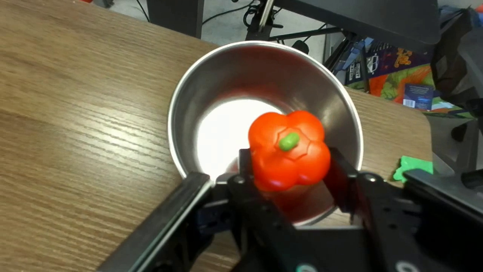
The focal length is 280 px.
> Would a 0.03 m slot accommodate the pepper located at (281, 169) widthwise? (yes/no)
No
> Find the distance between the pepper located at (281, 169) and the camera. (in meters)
0.148 m from the camera.
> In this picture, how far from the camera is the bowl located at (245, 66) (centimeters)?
Looks like 20.4 cm.
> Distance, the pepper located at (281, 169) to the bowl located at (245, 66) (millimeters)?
Best guess: 92 mm.
